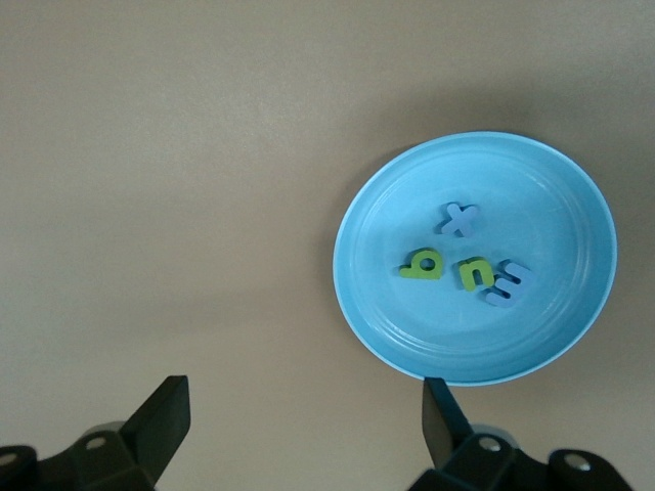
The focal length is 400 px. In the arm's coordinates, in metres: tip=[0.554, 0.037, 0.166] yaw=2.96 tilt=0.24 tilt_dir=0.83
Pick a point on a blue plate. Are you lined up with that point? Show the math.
Blue plate: at (542, 220)
Spot straight below the gripper: (342, 274)
Error right in the picture ~ 0.148 m
Error up in the picture ~ 0.039 m
Picture right, in the arm's axes = (cos(yaw), sin(yaw)) = (cos(2.96), sin(2.96)) = (-0.984, 0.181)
Picture up, in the arm's axes = (-sin(yaw), cos(yaw)) = (-0.181, -0.984)
Move = error right * picture right + error up * picture up = 0.148 * (-0.984, 0.181) + 0.039 * (-0.181, -0.984) = (-0.153, -0.012) m
Goal = tip + move = (0.554, 0.037) + (-0.153, -0.012) = (0.401, 0.025) m
Length of the move = sqrt((-0.153)**2 + (-0.012)**2) = 0.153 m
Lined up (within 0.02 m)? 0.153 >= 0.02, so no
